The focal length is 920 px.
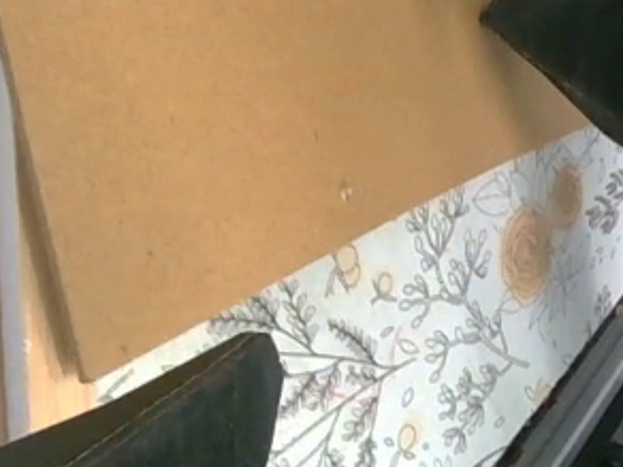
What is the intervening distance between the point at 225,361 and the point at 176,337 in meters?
0.104

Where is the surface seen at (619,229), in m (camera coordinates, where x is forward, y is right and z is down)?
(0.428, 0.149, -0.002)

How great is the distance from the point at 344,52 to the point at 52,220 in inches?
4.12

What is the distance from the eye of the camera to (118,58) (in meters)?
0.220

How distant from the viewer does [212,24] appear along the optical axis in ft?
0.785

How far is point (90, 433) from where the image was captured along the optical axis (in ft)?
0.345

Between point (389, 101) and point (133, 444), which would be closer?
point (133, 444)

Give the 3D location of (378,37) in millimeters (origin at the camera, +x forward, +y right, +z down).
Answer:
(288, 21, -61)

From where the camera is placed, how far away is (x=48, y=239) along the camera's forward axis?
20.9cm

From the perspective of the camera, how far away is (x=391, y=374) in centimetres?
30.7

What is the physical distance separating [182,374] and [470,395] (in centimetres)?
23.0

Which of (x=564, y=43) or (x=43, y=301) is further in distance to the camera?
(x=564, y=43)

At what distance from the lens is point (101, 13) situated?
21.7 centimetres

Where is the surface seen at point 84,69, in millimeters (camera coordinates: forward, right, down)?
(214, -46, -35)

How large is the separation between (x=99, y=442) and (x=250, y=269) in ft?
0.488

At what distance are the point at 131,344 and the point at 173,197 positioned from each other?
0.116 ft

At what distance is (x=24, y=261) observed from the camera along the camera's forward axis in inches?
8.12

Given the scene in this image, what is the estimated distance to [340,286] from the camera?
288 millimetres

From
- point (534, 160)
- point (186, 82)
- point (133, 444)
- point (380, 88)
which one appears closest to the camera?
point (133, 444)

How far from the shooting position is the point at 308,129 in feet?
0.875

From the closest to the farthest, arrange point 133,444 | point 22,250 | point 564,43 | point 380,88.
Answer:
1. point 133,444
2. point 22,250
3. point 380,88
4. point 564,43

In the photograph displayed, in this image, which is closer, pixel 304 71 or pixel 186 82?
pixel 186 82

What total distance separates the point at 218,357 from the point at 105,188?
93 millimetres
